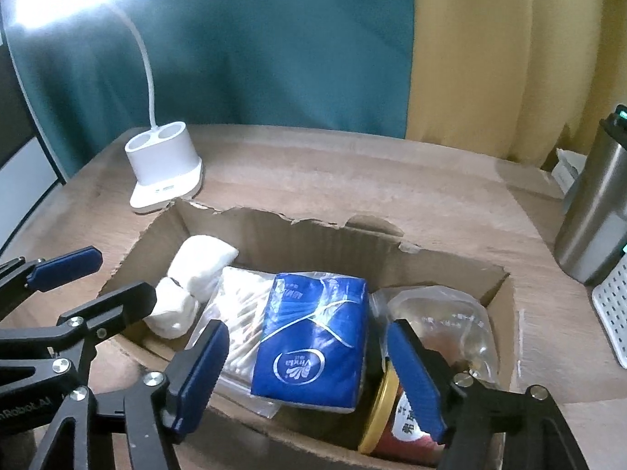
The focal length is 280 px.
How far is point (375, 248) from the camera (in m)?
0.171
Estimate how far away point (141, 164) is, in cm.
31.1
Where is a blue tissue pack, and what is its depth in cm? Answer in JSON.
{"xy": [310, 360], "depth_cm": 13.5}
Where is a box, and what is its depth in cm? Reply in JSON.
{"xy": [369, 247], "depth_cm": 17.3}
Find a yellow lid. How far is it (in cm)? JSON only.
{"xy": [384, 403], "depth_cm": 11.3}
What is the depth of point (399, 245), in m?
0.163
